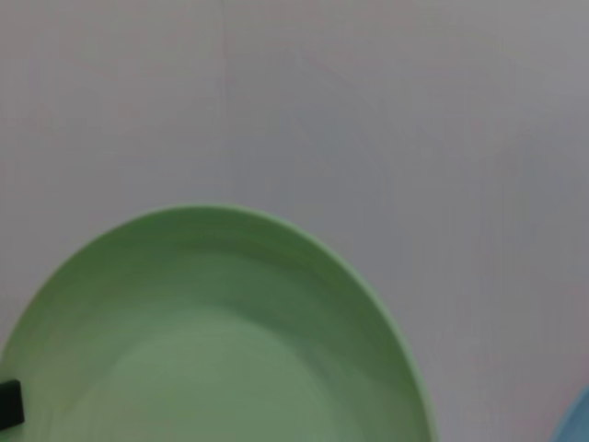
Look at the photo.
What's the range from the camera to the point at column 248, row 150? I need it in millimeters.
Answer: about 548 millimeters
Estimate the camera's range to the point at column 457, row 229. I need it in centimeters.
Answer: about 43.9 centimeters
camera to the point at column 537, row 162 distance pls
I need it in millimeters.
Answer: about 409 millimeters
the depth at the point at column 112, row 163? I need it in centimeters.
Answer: about 56.1 centimeters
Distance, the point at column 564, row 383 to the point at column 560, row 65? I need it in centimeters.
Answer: about 22.5 centimeters
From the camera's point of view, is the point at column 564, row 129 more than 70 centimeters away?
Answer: nope
